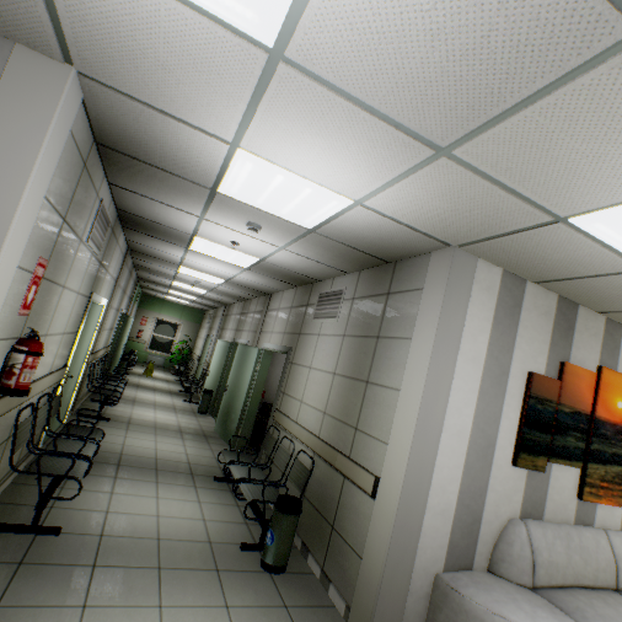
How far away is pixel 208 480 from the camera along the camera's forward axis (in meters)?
5.82

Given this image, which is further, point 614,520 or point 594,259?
point 614,520

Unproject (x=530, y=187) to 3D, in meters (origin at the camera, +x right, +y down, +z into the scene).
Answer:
(1.29, -0.72, 2.24)

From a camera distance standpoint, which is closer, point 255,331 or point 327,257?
point 327,257

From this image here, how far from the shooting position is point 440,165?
2.28 metres

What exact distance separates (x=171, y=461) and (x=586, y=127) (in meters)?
6.50

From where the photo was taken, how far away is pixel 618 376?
13.5 feet

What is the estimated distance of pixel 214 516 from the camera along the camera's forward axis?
465 cm

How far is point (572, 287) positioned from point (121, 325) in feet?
40.2

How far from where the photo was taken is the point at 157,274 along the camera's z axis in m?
10.7

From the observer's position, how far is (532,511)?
3.68 metres

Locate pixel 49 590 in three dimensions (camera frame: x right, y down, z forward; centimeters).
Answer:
(-183, 196, 285)

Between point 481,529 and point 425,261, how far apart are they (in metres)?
2.49

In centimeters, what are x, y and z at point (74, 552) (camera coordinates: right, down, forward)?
(-195, 200, 335)

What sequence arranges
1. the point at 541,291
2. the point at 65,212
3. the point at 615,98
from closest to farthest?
the point at 615,98
the point at 65,212
the point at 541,291

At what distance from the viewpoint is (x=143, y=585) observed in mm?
3131

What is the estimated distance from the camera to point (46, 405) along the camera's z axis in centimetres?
447

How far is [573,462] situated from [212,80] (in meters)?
4.51

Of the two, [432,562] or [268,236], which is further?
[268,236]

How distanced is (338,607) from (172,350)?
58.0ft

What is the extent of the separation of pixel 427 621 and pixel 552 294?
316cm

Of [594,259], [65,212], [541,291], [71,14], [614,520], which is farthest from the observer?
[614,520]

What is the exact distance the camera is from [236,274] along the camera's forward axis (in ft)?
25.2
